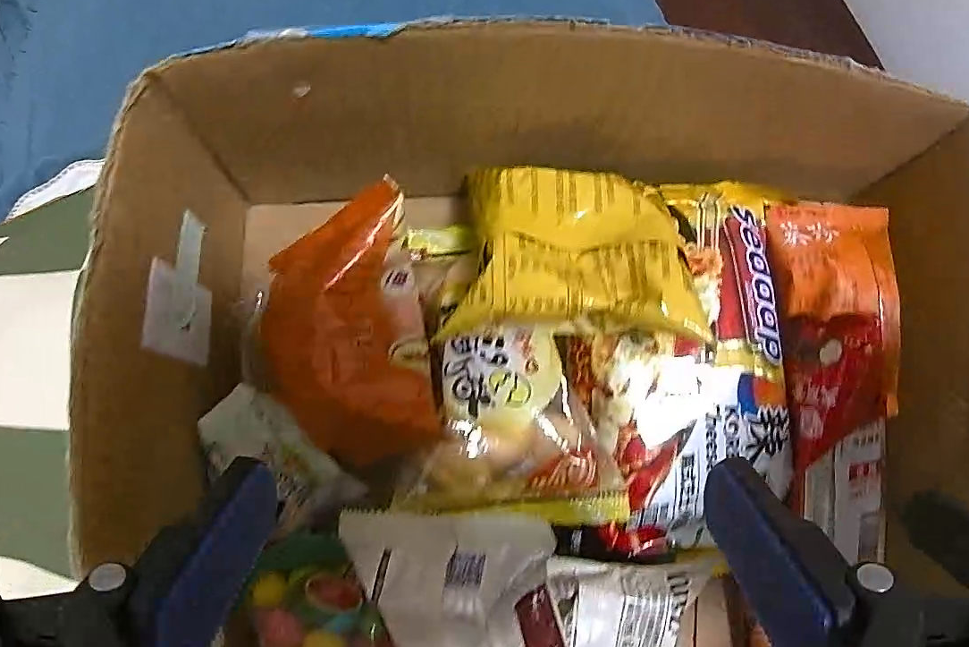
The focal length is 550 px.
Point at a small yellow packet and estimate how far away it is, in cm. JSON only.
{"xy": [580, 251], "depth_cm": 17.6}
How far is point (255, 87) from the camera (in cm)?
15.2
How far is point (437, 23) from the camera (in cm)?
13.9
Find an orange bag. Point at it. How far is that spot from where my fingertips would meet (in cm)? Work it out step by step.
Where the fingertips would meet: at (485, 446), depth ≈ 13.1 cm
Orange bag: at (341, 323), depth ≈ 16.8 cm
Forward = object depth - fingertip depth = 16.8 - 13.1 = 3.7 cm
Right of the fingertips ≈ -4.5 cm
Down from the fingertips ≈ -2.8 cm
Distance = √(forward² + right² + down²) = √(3.7² + (-4.5)² + (-2.8)²) = 6.5 cm
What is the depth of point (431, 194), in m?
0.237
